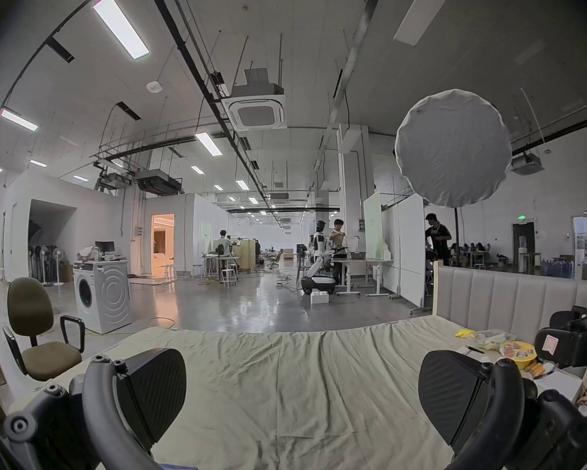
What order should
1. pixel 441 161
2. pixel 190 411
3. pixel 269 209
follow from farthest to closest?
1. pixel 269 209
2. pixel 441 161
3. pixel 190 411

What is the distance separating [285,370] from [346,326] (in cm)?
190.0

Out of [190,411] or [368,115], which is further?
[368,115]

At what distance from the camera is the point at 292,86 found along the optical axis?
4.586 metres

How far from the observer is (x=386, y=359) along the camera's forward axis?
2.429 feet

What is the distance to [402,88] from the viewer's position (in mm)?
3900

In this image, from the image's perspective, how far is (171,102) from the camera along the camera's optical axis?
449.1 cm

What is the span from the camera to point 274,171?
323.18 inches

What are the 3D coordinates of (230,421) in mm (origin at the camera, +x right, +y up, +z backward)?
(-187, -521, -421)

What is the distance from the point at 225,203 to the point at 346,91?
18.452ft

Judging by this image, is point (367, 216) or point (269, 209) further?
point (269, 209)

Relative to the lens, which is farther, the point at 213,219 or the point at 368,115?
the point at 213,219

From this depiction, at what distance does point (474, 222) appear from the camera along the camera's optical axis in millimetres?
6593

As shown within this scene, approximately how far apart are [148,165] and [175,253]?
3.290 m

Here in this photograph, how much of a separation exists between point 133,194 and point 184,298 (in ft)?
15.513

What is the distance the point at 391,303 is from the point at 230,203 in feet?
21.352

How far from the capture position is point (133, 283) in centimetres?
501.6

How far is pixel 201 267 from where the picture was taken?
6622 millimetres

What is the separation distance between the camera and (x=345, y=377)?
2.119 ft

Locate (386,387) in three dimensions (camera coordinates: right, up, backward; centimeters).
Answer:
(31.9, -52.6, -54.9)

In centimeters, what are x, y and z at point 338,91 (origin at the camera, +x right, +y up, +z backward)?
(94.8, 321.1, -391.2)

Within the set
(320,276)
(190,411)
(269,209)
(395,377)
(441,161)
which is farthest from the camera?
(269,209)

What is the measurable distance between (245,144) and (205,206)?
8.777 feet
